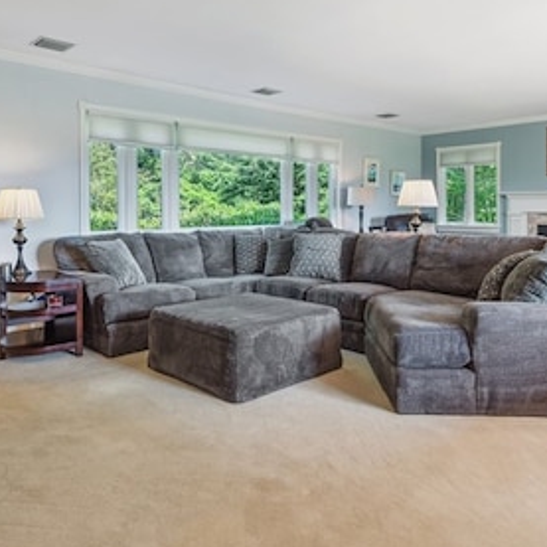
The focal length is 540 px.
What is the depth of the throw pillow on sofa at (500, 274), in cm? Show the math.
Endpoints: (519, 251), (481, 300)
True span ≈ 37.3 cm
Span in the image = √((519 - 481)² + (300 - 251)²) = 62 px
Distance = focal length · true span / span in the image = 540 · 37.3 / 62 = 324.9 cm
